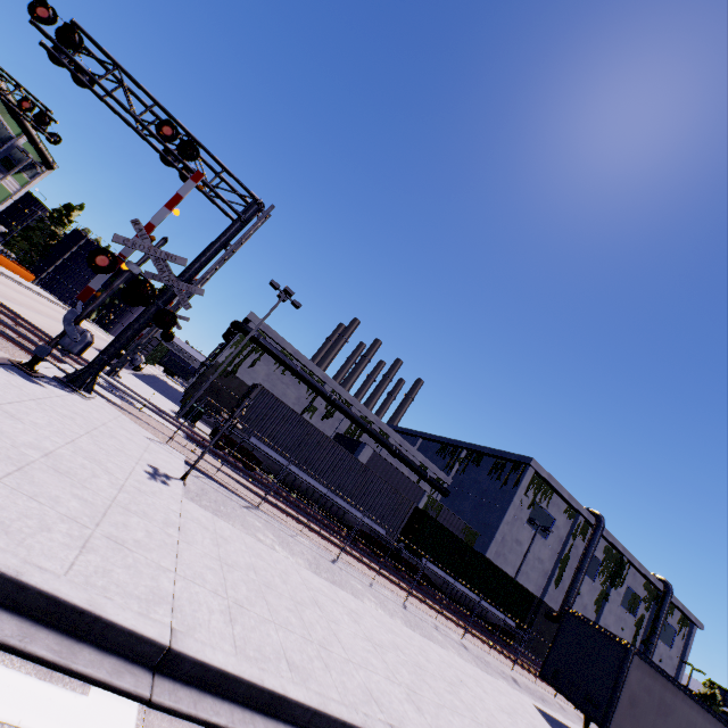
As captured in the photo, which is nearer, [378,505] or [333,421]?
[378,505]

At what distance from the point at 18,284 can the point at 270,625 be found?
48185mm

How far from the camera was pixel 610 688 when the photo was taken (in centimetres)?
1259

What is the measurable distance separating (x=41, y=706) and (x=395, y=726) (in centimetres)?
470

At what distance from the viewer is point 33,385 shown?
8.88 m

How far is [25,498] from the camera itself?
4477mm

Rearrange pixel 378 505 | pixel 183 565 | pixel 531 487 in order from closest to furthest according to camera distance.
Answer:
pixel 183 565
pixel 378 505
pixel 531 487

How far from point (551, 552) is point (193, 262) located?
44.4 meters

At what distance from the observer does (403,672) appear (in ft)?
25.0

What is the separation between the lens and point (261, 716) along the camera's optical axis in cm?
405

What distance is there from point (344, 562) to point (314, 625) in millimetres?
9462

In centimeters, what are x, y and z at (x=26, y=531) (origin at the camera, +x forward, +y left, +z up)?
(395, 366, -182)

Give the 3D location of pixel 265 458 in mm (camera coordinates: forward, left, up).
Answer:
(19234, 5199, -5019)

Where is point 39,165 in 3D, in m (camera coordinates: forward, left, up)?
(34.06, 30.39, 18.57)

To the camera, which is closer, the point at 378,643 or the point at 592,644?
the point at 378,643

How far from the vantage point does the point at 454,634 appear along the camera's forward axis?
18.0 meters

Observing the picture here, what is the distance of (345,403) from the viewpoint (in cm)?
4019

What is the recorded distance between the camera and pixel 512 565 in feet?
121

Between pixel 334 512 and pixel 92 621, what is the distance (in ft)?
59.8

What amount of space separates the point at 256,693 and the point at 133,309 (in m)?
86.9

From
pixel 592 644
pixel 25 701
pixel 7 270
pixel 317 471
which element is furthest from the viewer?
pixel 7 270

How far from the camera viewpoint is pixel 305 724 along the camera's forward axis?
4395 millimetres

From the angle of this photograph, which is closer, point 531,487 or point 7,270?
point 531,487
